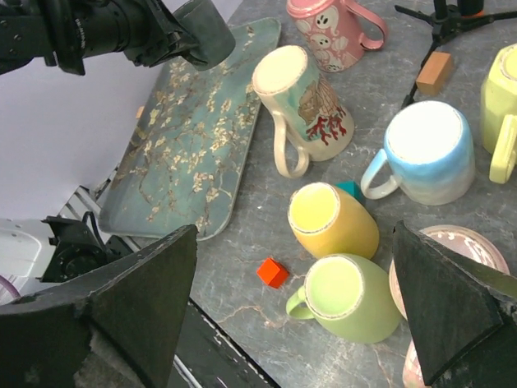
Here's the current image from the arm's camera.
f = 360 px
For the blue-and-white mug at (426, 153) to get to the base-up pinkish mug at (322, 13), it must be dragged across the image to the left.
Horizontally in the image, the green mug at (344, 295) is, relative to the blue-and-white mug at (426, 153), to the left.
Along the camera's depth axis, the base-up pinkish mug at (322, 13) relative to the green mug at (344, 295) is farther.
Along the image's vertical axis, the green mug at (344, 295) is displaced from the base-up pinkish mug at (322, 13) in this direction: down.
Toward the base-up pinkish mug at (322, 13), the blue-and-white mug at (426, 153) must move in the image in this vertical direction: up.
